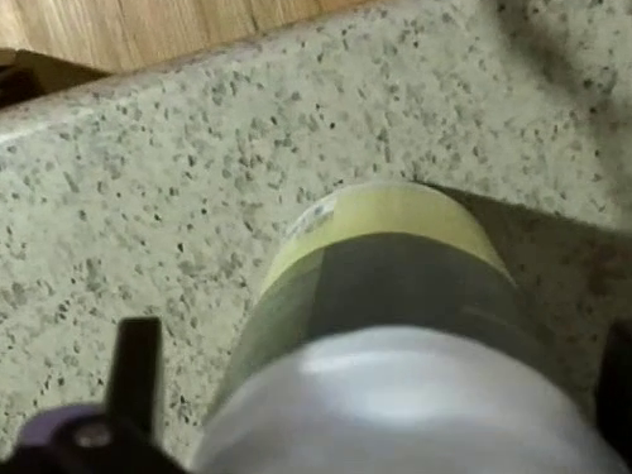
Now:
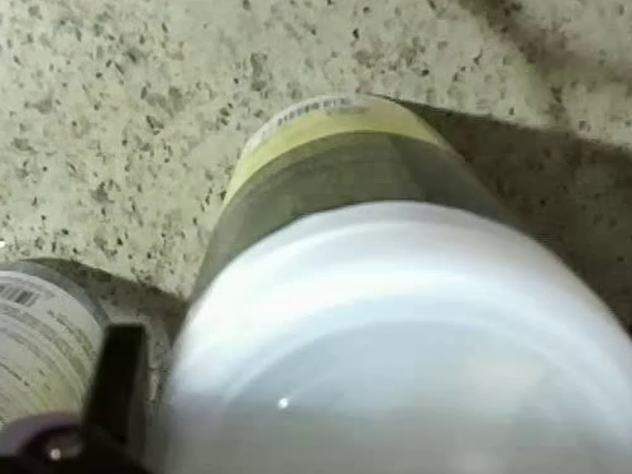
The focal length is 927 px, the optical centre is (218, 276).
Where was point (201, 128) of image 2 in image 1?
[42, 321]
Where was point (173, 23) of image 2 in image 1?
[18, 227]
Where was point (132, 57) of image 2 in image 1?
out of view
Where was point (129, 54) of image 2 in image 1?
out of view
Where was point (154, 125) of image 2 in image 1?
out of view
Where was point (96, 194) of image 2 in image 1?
out of view
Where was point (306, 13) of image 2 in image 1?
[136, 226]
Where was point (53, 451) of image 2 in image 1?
on the gripper
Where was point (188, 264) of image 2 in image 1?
hidden
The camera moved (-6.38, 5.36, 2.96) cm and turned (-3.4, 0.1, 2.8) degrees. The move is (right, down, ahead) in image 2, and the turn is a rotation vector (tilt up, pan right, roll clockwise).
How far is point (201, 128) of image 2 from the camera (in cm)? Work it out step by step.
Same point in image 1: (42, 321)
Lens distortion: small
Without the rotation = (42, 321) rotated by (3.4, -0.1, -2.8) degrees = (42, 275)
Shift in x = 42 - 201 = -159 px
Pixels from centre = 42 - 218 = -176 px
Depth = (focal length * move right - pixels from centre * move ahead) / shift = (927 * (-6.38) - (-176) * 2.96) / (-159) = (-5914.26 - (-520.96)) / (-159) = -5393.3 / (-159) = 33.9 cm
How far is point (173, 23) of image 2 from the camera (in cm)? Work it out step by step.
Same point in image 1: (18, 227)
Lens distortion: small
Without the rotation = (18, 227) rotated by (3.4, -0.1, -2.8) degrees = (12, 182)
Shift in x = 12 - 173 = -161 px
Pixels from centre = 12 - 218 = -206 px
Depth = (focal length * move right - pixels from centre * move ahead) / shift = (927 * (-6.38) - (-206) * 2.96) / (-161) = (-5914.26 - (-609.76)) / (-161) = -5304.5 / (-161) = 32.9 cm
